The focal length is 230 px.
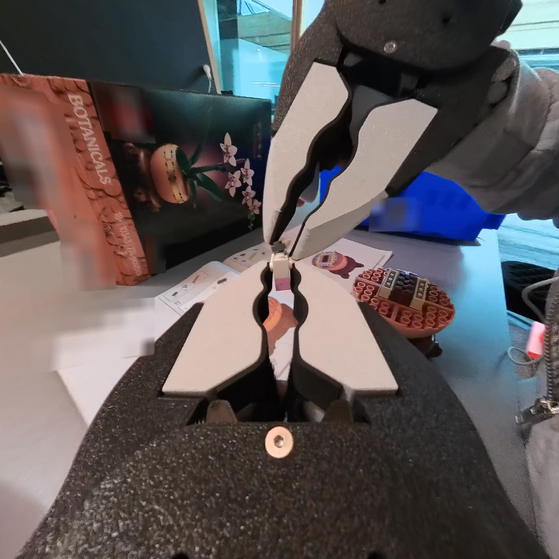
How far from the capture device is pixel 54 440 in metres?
0.149

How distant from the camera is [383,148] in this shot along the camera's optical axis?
0.360 feet

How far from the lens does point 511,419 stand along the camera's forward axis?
17.2cm

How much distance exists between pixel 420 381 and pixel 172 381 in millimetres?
69

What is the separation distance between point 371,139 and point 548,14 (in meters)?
6.945

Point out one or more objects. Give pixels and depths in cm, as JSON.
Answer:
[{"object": "pale wooden edge strip", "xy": [208, 45], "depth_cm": 38.4}, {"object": "smooth grey tabletop", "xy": [472, 266], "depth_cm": 35.4}]

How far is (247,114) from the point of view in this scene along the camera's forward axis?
1.038 feet

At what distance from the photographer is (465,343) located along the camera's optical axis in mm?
231

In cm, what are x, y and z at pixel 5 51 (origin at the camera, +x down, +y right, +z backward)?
(-21.9, -26.3, -22.6)

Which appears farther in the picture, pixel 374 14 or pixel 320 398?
pixel 374 14

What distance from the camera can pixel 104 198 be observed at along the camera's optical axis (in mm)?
225

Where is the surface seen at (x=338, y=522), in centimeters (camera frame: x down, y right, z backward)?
(4.1, 1.0, -4.0)

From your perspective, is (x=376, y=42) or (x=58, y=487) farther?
(x=58, y=487)

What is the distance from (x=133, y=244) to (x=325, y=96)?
243 millimetres

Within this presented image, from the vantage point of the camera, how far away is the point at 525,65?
14.6 cm

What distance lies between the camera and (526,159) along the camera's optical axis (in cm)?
16.4

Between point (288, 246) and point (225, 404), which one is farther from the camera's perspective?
point (288, 246)

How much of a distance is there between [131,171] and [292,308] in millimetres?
213
